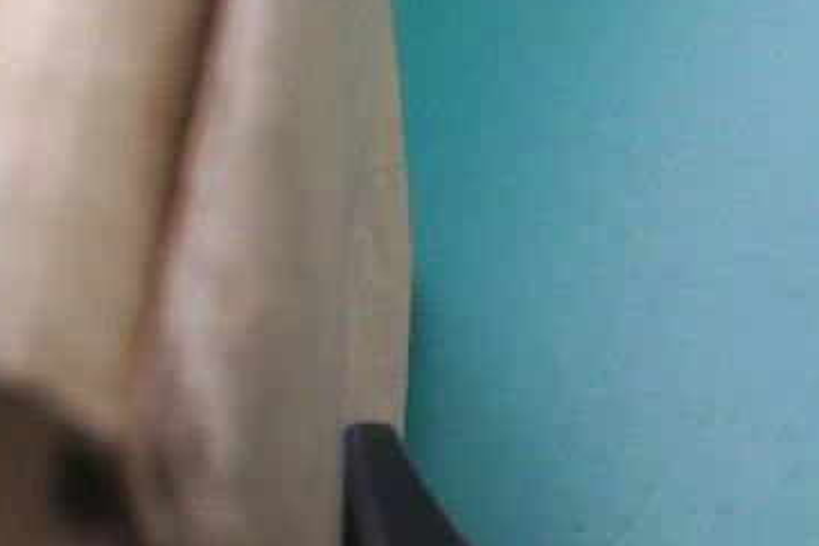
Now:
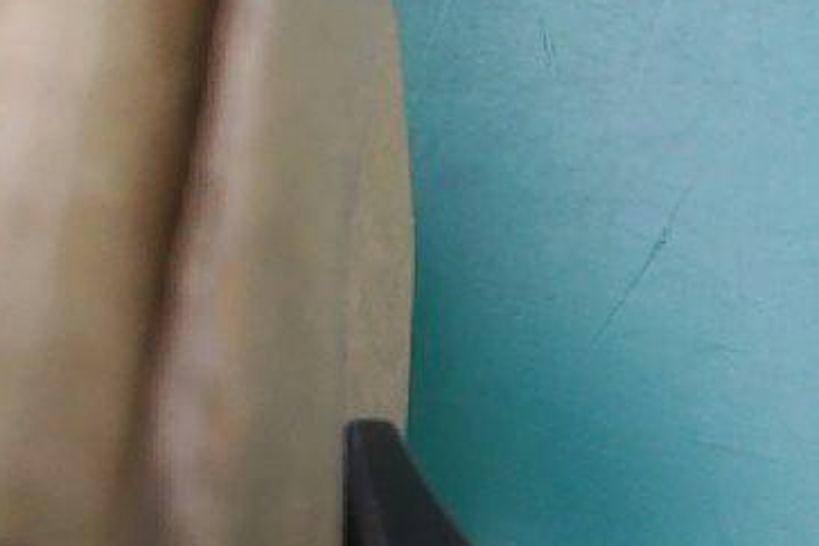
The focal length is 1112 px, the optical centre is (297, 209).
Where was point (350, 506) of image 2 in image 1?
on the gripper
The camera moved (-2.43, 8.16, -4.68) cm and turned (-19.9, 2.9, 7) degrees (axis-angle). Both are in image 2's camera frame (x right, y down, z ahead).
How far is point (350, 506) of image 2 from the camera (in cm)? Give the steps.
Match in image 1: it moves with the camera, so can't triangulate
Depth ≈ 9.8 cm
